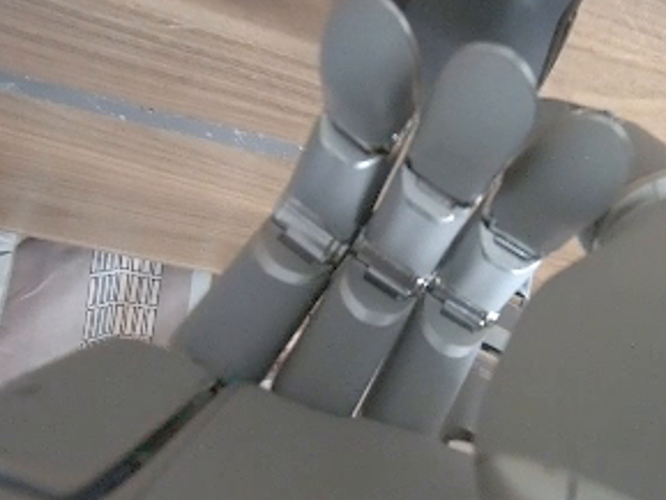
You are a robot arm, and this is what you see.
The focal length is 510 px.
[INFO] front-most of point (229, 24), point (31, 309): Point (229, 24).
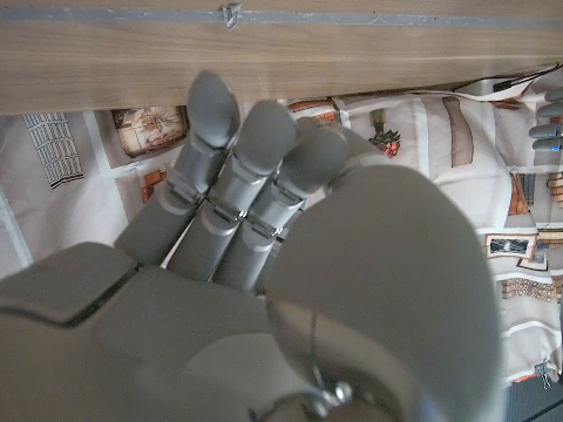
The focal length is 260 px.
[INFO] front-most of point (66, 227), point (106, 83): Point (106, 83).
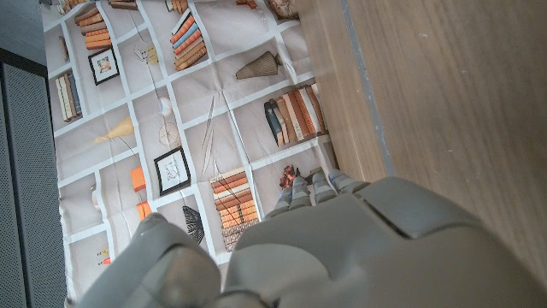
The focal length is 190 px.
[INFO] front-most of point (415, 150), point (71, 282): Point (415, 150).
